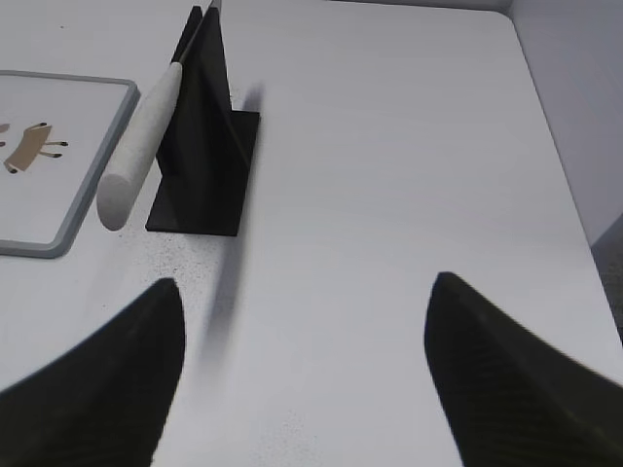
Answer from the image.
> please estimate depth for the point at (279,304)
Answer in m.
0.368
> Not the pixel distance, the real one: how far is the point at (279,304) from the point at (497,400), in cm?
29.2
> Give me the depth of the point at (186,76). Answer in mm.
336
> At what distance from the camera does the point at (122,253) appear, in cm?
39.2
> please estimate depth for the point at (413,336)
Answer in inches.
14.0
